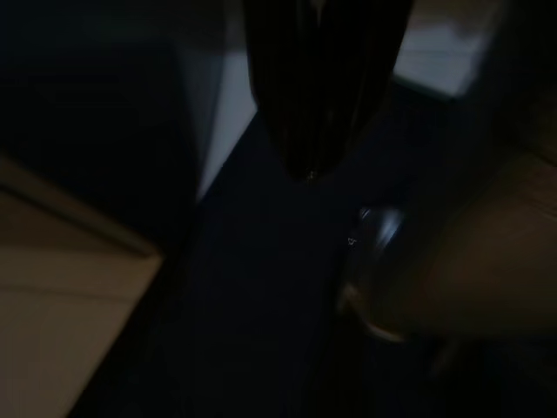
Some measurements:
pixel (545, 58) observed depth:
8.2cm
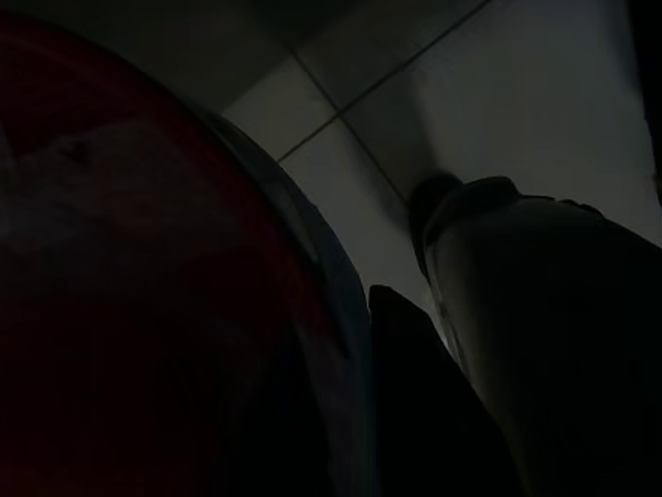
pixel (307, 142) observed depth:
64.6cm
